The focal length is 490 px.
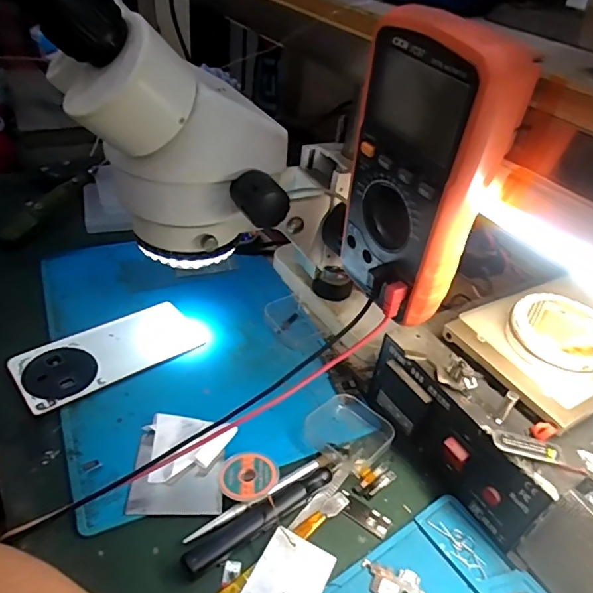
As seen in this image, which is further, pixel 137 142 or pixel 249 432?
pixel 249 432

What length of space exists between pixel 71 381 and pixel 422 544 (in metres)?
0.314

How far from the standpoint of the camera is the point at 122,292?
1.738 feet

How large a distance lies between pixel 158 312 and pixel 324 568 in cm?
29.0

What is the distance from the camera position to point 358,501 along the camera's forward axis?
1.231ft

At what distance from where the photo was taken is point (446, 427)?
1.194ft

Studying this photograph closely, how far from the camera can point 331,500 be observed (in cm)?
37.2

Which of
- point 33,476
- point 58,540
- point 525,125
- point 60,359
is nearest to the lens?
point 525,125

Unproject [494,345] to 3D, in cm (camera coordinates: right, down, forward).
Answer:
(15.3, 3.8, 37.5)

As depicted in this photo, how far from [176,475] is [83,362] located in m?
0.144

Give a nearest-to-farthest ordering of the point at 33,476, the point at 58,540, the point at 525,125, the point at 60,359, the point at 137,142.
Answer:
the point at 525,125, the point at 137,142, the point at 58,540, the point at 33,476, the point at 60,359

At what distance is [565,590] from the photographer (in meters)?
0.317

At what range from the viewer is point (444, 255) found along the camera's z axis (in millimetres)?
295

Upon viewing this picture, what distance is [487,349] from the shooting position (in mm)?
375

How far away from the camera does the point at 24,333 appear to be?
1.489ft

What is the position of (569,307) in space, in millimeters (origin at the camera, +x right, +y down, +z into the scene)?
(215, 9, 384)

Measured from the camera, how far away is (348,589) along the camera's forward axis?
1.056 ft

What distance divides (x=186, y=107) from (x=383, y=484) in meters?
0.309

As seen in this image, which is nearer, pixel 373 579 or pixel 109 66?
pixel 109 66

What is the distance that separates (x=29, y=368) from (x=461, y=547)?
382mm

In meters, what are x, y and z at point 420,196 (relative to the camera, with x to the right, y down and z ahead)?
(0.070, -0.057, 0.275)

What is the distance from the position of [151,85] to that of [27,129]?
532mm

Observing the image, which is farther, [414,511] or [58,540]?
[414,511]
